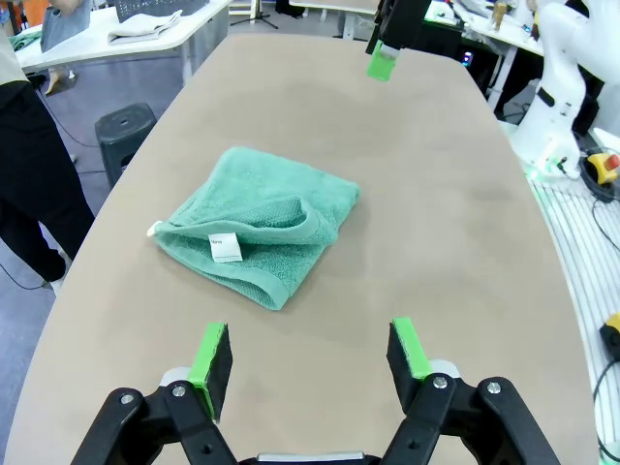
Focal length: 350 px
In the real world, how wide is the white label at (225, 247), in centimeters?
About 2.8 cm.

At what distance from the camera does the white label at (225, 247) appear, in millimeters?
That's 345 mm.

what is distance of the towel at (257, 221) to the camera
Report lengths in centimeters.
Around 37.0 cm.

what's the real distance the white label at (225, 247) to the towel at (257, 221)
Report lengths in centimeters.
They're about 4.7 cm apart.

